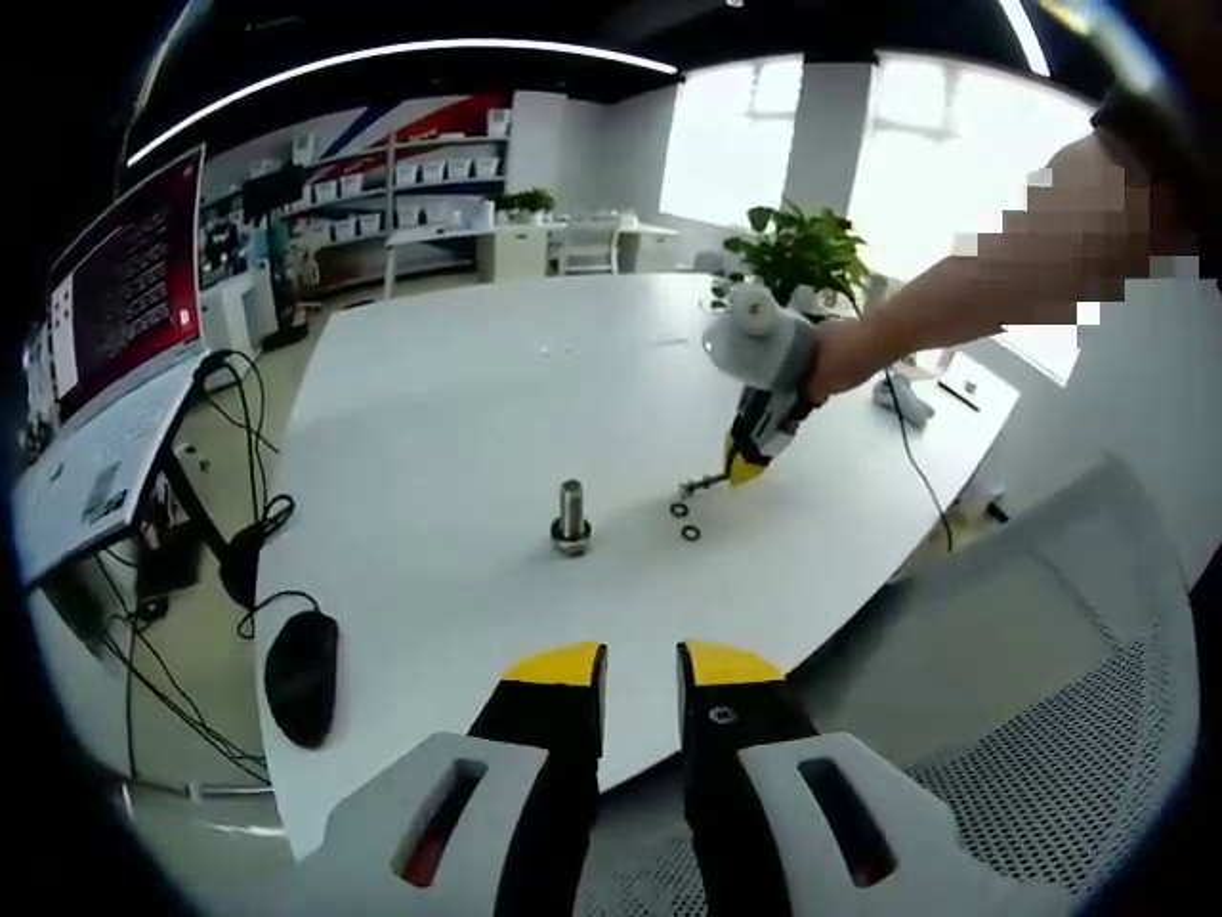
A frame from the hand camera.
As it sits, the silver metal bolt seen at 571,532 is 7 cm tall.
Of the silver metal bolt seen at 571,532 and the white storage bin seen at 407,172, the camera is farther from the white storage bin.
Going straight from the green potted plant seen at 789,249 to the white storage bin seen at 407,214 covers 497 cm.
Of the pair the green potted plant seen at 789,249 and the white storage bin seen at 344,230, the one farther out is the white storage bin.
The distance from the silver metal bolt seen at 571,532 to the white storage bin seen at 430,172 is 550 cm.
